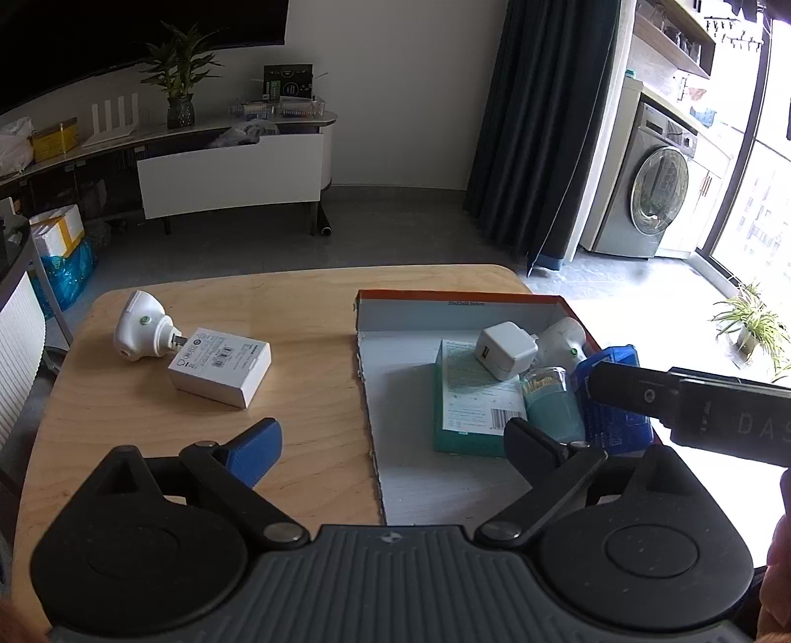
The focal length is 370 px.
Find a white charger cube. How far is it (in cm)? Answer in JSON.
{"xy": [504, 348], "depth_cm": 28.3}
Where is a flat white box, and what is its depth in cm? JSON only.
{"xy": [220, 366], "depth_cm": 27.8}
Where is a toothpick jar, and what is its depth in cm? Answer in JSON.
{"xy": [549, 405], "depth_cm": 27.0}
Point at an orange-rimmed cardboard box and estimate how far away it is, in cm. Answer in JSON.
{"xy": [455, 295], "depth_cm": 36.0}
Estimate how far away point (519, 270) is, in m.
1.310
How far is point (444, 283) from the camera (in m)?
0.461
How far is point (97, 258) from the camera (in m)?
1.056
